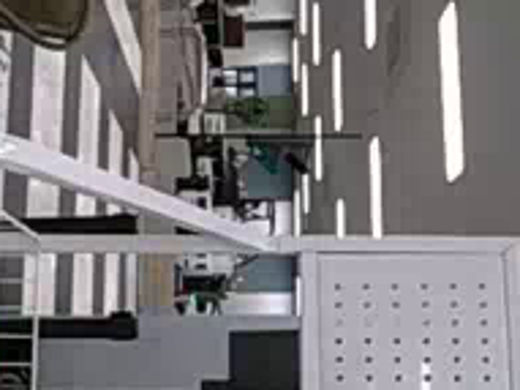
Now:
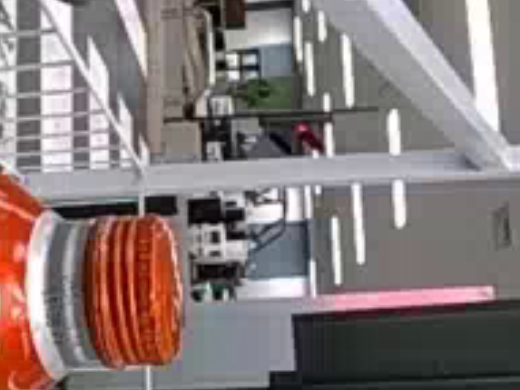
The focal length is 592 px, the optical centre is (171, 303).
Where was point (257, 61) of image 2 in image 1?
[254, 79]
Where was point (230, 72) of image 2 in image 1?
[227, 88]
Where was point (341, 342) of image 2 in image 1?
[266, 357]
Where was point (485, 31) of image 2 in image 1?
[456, 73]
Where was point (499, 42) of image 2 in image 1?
[467, 84]
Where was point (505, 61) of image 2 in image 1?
[471, 102]
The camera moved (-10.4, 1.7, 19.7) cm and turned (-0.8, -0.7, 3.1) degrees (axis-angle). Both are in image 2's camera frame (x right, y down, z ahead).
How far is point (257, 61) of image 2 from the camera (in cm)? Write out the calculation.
In image 1: (254, 79)
Lens distortion: small
With the camera's turn undone = (254, 79) rotated by (0.8, 0.7, -3.1) degrees = (249, 65)
Disparity in x = 249 - 257 = -8 px, too small to triangulate
Depth: about 950.7 cm
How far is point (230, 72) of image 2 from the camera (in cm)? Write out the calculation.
In image 1: (227, 88)
Lens distortion: small
With the camera's turn undone = (227, 88) rotated by (0.8, 0.7, -3.1) degrees = (223, 75)
Disparity in x = 223 - 230 = -7 px, too small to triangulate
Depth: about 959.8 cm
